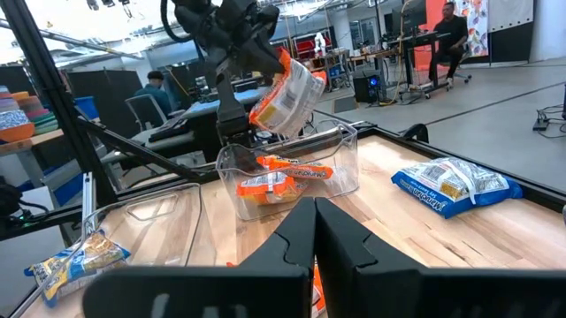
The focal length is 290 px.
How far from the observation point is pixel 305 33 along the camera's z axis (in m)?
5.648

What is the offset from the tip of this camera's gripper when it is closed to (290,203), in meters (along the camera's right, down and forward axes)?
(-0.006, 0.058, 0.413)

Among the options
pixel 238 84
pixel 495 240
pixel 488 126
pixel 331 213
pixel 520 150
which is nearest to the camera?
pixel 331 213

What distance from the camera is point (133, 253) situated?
50.0 cm

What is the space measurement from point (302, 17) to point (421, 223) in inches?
232.18

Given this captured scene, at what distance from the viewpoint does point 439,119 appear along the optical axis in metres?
3.805

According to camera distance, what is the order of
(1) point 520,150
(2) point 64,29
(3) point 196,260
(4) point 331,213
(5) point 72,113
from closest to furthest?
1. (4) point 331,213
2. (3) point 196,260
3. (5) point 72,113
4. (1) point 520,150
5. (2) point 64,29

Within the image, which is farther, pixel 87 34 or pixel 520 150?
pixel 87 34

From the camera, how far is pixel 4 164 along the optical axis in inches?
80.29

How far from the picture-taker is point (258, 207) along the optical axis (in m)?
0.517

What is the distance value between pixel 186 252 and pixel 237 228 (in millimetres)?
91

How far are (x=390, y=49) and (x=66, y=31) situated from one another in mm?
5403

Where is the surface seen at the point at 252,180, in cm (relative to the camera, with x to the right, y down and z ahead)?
(-6.2, 3.4, 50.6)

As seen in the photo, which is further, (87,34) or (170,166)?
(87,34)

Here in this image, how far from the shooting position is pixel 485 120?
3429 mm

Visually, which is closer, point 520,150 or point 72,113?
point 72,113

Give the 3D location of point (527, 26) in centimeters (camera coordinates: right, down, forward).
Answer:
(454.5, -255.4, 542.7)

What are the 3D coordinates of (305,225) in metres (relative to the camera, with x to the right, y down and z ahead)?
(0.005, 0.018, 0.081)

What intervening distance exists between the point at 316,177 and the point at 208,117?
72.0cm

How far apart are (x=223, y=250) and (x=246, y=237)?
41mm

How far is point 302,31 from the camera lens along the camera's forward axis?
5626 mm

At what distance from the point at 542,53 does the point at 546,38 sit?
258mm

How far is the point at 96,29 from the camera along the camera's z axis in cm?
464.0

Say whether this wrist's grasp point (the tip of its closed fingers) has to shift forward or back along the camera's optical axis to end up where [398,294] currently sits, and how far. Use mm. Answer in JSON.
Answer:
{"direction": "back", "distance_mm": 66}

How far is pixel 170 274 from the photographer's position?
1.35 inches

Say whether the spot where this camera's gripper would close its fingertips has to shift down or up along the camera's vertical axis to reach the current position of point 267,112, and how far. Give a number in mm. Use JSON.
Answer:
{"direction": "up", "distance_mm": 101}

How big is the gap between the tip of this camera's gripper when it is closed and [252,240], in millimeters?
366
